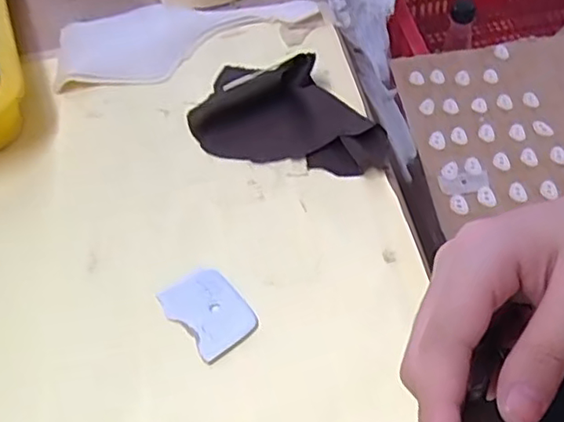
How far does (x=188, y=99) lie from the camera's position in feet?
1.469

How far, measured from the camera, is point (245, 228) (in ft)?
1.228

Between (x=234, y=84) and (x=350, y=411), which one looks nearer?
(x=350, y=411)

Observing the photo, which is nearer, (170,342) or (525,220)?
(525,220)

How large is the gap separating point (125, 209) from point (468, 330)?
25.1 cm

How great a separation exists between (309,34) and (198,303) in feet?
0.788

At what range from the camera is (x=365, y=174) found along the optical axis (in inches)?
15.09

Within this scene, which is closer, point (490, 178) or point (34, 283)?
point (34, 283)

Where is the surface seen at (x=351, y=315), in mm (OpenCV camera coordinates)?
(38, 57, 325)

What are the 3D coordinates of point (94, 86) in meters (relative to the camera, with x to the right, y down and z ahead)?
(-0.131, -0.087, 0.464)

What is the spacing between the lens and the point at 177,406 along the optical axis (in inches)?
12.06

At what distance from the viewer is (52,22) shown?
20.33 inches

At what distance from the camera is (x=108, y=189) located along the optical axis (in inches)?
15.57

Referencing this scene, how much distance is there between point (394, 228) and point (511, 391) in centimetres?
17.1

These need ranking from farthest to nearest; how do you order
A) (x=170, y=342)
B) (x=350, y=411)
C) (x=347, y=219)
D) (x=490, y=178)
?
(x=490, y=178) → (x=347, y=219) → (x=170, y=342) → (x=350, y=411)

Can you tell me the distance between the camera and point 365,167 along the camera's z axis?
38.4 centimetres

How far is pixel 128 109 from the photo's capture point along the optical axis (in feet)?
1.470

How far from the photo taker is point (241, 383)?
31.1 cm

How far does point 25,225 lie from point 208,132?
0.407 ft

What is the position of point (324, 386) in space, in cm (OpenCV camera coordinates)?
(2.1, 8.9, 30.2)

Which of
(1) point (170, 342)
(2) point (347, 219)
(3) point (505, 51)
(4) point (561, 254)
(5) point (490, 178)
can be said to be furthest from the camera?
(3) point (505, 51)

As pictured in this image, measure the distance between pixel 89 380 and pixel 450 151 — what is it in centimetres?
47.2

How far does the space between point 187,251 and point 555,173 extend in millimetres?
436
